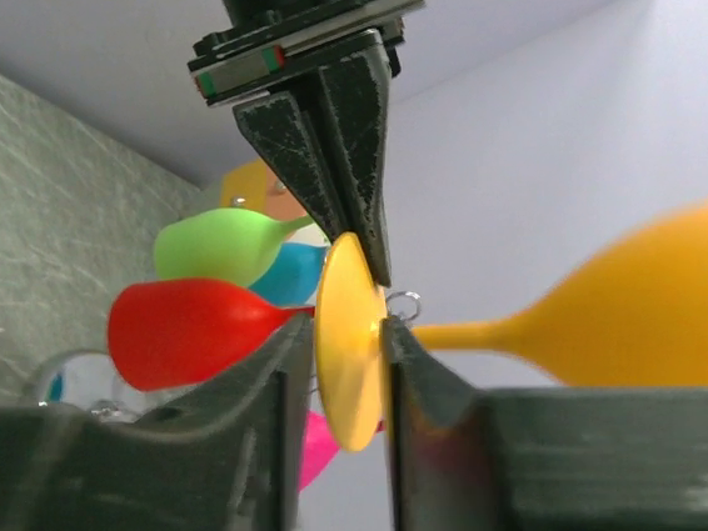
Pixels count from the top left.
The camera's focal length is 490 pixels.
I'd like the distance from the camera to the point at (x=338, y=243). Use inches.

6.5 in.

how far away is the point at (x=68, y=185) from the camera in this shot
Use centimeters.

60.9 cm.

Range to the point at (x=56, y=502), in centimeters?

3.3 cm.

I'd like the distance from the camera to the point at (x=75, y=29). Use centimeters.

58.7 cm.

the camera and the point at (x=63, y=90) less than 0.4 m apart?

No.

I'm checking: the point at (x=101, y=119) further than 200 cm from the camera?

No.

